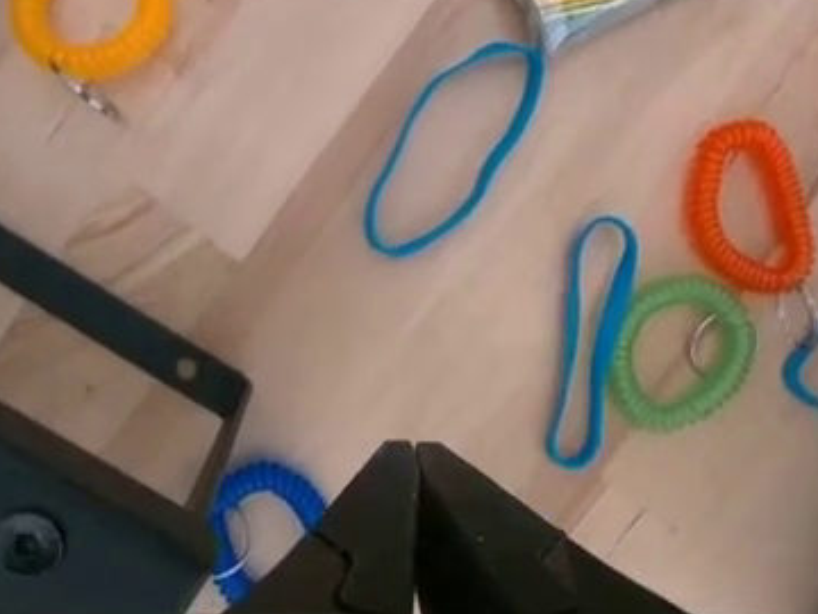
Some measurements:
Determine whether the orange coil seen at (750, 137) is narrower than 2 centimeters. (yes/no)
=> no
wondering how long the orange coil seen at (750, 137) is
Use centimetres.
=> 5.6 centimeters
